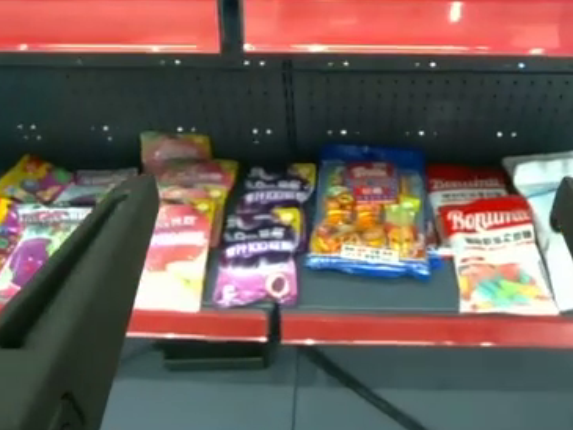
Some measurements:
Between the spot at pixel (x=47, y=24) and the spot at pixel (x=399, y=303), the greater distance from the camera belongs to the spot at pixel (x=399, y=303).
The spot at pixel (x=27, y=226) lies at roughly 73.4cm from the camera.
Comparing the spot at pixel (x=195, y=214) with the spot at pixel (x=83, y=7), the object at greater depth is the spot at pixel (x=195, y=214).
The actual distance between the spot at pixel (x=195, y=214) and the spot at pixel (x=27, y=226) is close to 23.4cm.
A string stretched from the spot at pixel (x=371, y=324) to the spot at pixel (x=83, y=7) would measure 45.7cm.
